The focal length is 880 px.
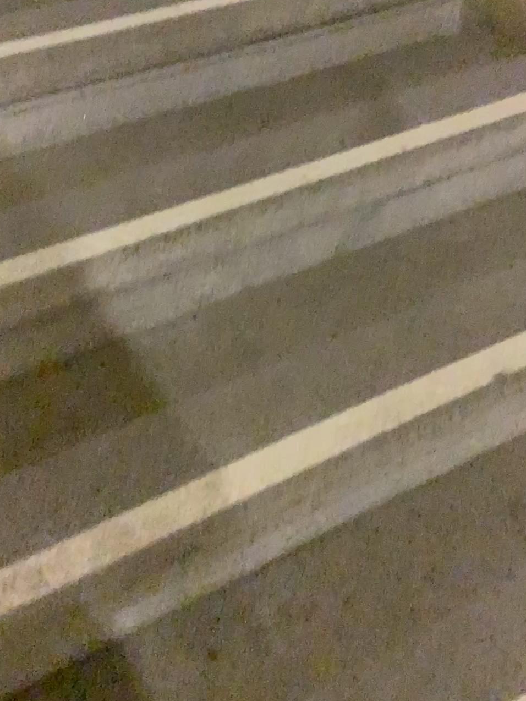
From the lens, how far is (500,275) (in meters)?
1.25

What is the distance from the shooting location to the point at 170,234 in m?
1.11

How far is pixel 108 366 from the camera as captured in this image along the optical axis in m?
1.16

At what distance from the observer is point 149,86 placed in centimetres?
134

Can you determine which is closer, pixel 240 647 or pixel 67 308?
pixel 240 647

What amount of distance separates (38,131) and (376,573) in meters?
0.80

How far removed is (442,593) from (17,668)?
48 cm

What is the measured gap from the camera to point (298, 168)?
1.21 m

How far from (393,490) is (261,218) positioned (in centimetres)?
39

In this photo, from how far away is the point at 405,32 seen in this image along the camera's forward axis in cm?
147

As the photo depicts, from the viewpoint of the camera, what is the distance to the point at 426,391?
1.07 m

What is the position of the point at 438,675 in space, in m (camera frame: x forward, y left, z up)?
(0.97, -0.19, -0.35)

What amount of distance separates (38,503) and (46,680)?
190mm

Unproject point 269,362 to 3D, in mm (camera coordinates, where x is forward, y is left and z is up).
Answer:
(1142, -8, -15)

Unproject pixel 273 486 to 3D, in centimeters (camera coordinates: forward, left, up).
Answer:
(98, -1, -15)

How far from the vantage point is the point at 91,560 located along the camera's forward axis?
36.2 inches

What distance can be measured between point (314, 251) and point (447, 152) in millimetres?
240

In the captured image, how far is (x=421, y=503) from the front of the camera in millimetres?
1158

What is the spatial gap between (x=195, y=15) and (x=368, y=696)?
3.19 ft
